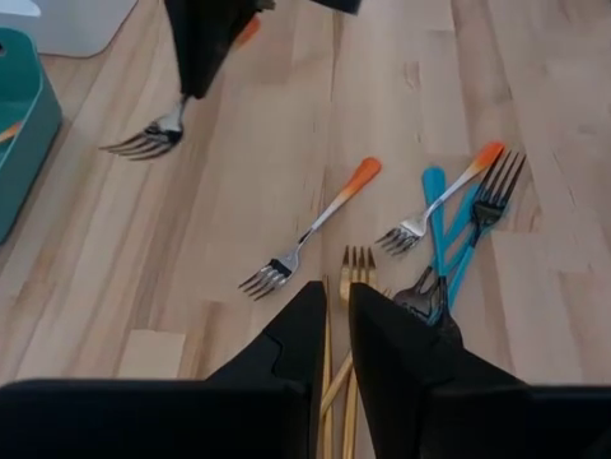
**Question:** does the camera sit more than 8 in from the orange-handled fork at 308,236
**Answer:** Yes.

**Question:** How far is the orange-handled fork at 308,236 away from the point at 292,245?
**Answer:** 0.6 in.

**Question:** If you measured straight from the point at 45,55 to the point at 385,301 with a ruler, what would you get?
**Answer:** 21.0 in.

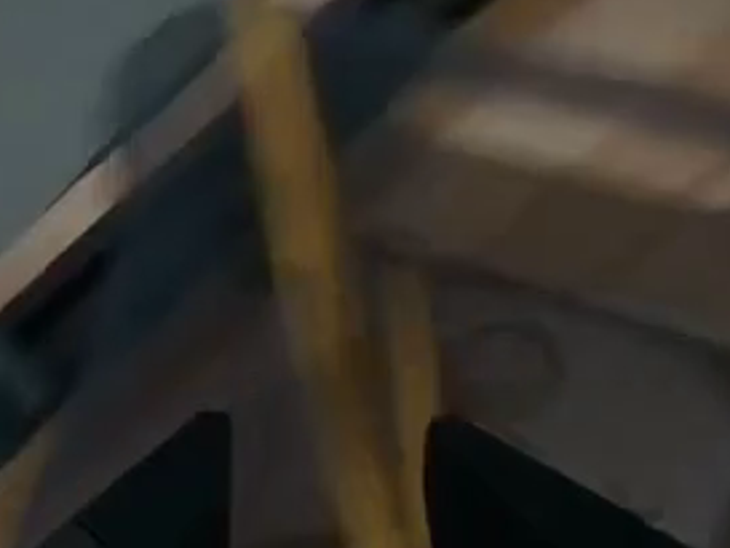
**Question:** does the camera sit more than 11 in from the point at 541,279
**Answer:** No.

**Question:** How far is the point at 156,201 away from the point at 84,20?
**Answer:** 42.5 in.

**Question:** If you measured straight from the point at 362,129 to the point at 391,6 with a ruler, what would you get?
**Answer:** 1.1 in.

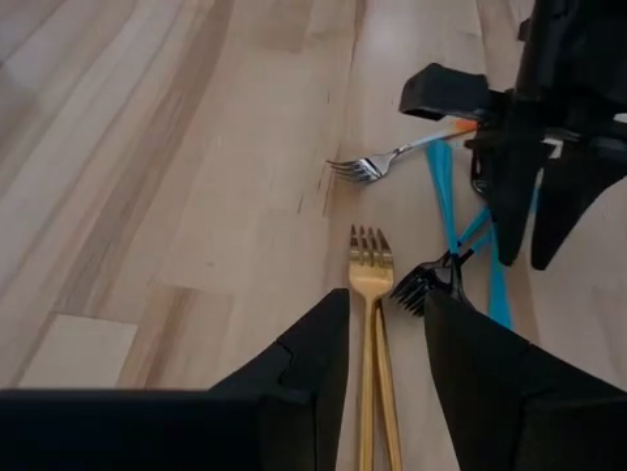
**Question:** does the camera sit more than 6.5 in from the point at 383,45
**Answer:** Yes.

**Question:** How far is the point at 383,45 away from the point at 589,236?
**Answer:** 10.2 in.

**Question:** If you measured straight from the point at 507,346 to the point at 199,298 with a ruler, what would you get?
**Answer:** 7.9 in.

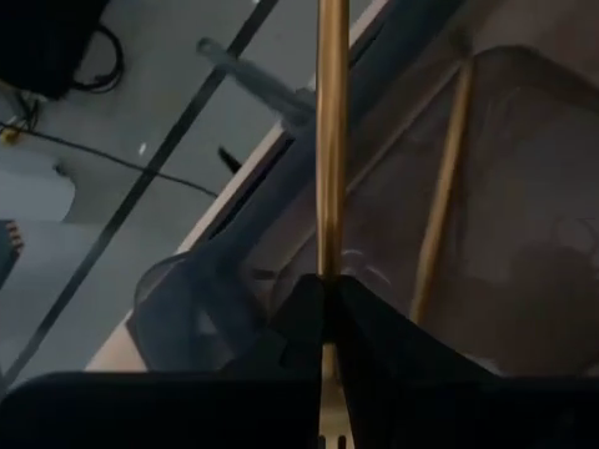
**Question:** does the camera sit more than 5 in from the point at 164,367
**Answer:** Yes.

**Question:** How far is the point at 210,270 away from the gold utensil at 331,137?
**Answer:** 5.6 in.

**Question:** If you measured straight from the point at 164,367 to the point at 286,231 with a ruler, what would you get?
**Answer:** 3.9 in.

